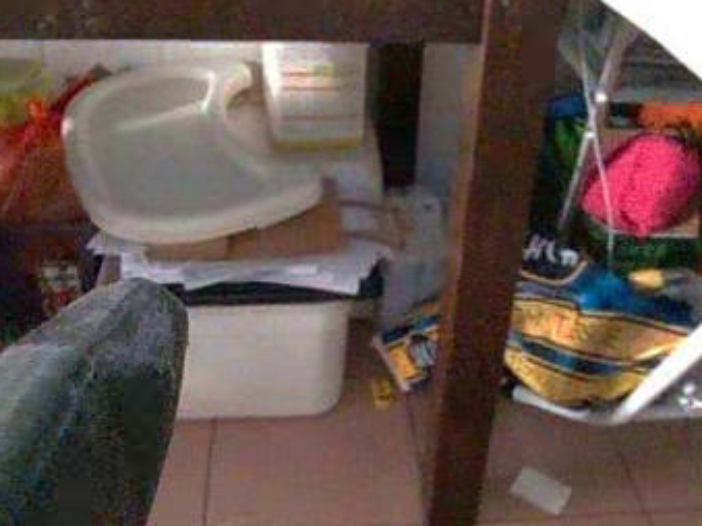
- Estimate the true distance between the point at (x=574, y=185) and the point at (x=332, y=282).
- 373 mm
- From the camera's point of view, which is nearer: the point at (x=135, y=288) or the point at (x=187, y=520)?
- The point at (x=135, y=288)
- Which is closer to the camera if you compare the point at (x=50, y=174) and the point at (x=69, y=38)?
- The point at (x=69, y=38)
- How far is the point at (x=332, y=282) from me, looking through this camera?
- 1038 mm
